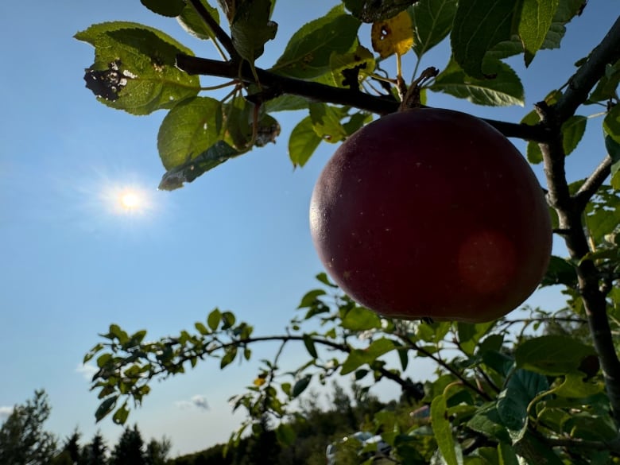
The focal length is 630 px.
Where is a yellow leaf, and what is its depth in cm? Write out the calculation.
Location: (393, 35)
Edges: (374, 50), (410, 21)
Span in pixels = sqrt((410 - 374)**2 + (50 - 21)**2) = 46 px
Physical span ~ 1.7 cm
Depth = focal length * physical span / span in pixels = 630 * 1.7 / 46 = 23.3 cm
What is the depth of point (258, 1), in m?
0.196
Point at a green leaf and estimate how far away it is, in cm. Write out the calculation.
Location: (137, 67)
Edges: (75, 36), (191, 96)
Span in pixels = sqrt((191 - 75)**2 + (96 - 36)**2) = 131 px
Physical span ~ 4.9 cm
Depth = focal length * physical span / span in pixels = 630 * 4.9 / 131 = 23.6 cm
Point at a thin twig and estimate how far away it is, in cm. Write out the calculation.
Location: (326, 92)
Edges: (176, 63), (548, 137)
Span in pixels = sqrt((548 - 176)**2 + (137 - 63)**2) = 379 px
Physical span ~ 13.2 cm
Depth = focal length * physical span / span in pixels = 630 * 13.2 / 379 = 21.9 cm
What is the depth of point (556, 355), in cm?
29.2
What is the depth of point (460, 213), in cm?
18.6
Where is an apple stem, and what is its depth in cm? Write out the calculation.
Location: (416, 90)
Edges: (402, 110), (432, 67)
Span in pixels = sqrt((432 - 402)**2 + (110 - 67)**2) = 52 px
Physical span ~ 1.9 cm
Depth = focal length * physical span / span in pixels = 630 * 1.9 / 52 = 23.0 cm
